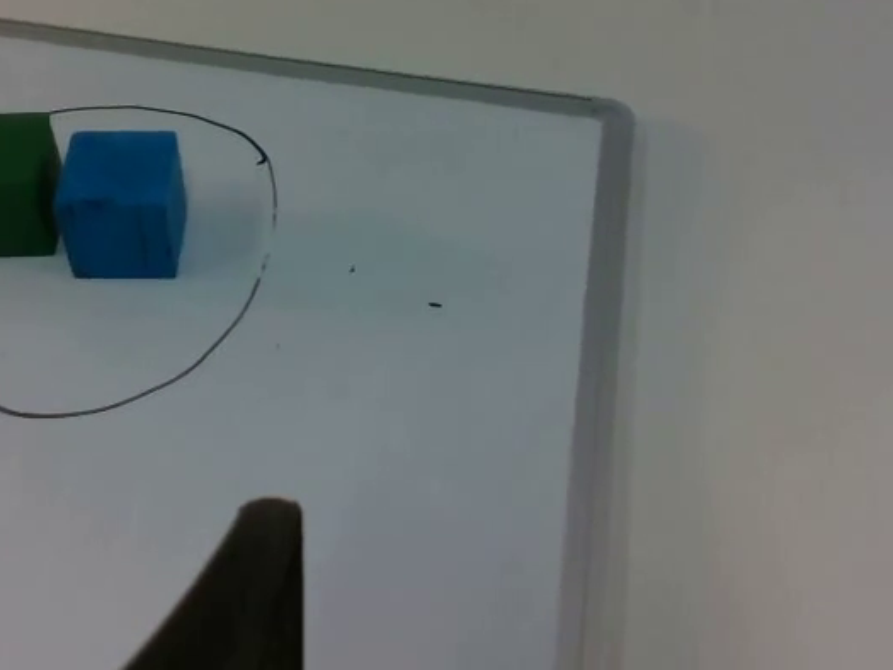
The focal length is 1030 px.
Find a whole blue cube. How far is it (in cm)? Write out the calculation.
Pixel: (119, 201)
Edges: (120, 131), (120, 278)
Apparent size = 278 - 131 = 147 px
Actual size ≈ 6.8 cm
Depth = focal length × actual size / apparent size = 1030 × 6.8 / 147 = 47.6 cm
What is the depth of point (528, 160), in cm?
54.8
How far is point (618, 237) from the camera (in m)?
0.513
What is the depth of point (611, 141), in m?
0.559
